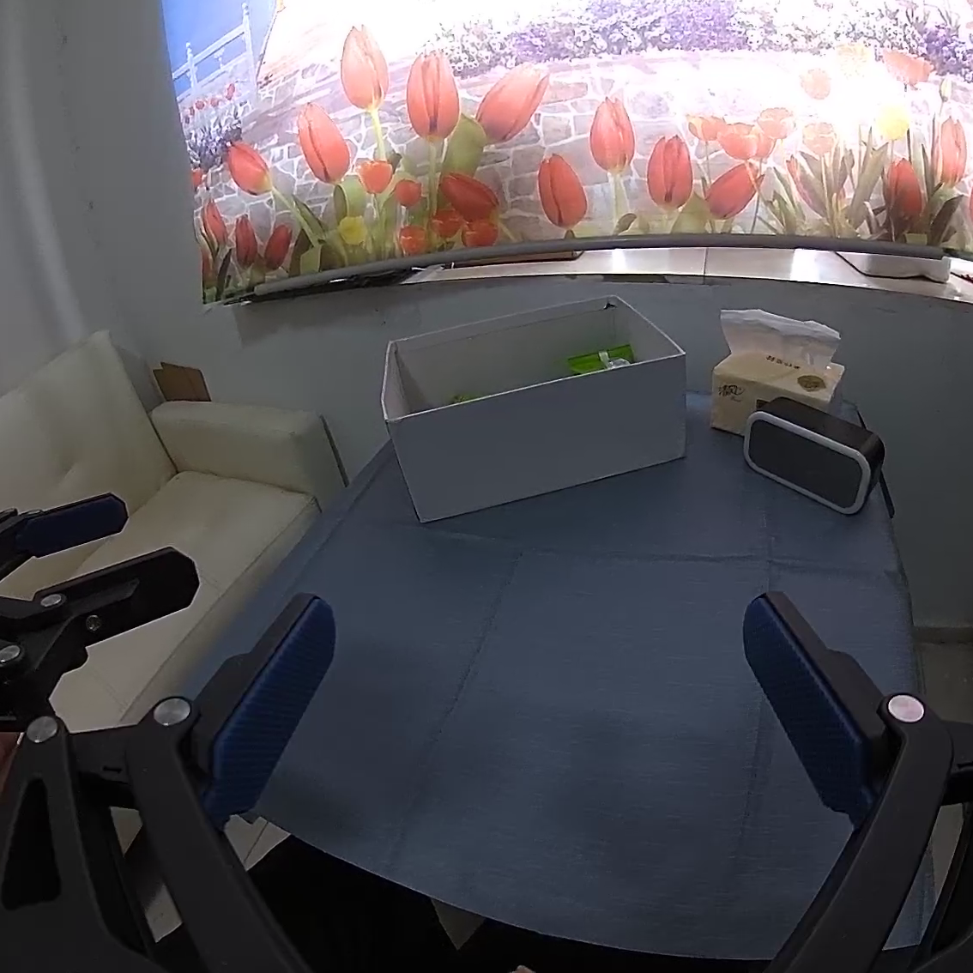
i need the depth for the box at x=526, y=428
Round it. 0.49 metres from the camera.
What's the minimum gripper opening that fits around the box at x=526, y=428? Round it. Maybe 0.28 metres.
